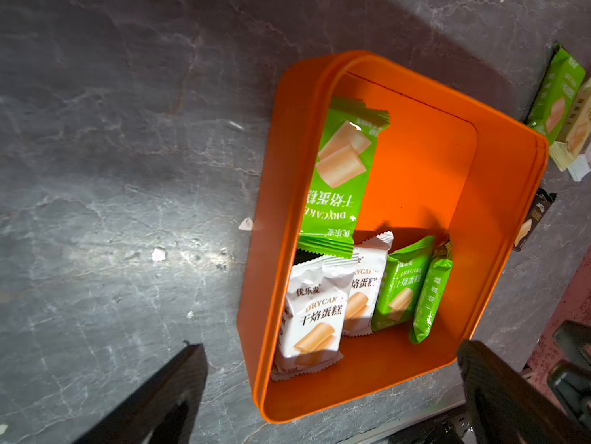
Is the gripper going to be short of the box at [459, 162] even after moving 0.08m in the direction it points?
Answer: yes
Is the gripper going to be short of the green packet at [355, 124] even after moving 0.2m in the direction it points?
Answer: no
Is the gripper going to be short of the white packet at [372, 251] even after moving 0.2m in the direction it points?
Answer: no
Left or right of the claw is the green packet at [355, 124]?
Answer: right
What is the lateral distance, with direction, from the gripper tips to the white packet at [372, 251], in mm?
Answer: 29 to the right
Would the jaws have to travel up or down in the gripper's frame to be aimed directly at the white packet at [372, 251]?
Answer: down
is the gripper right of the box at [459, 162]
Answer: no
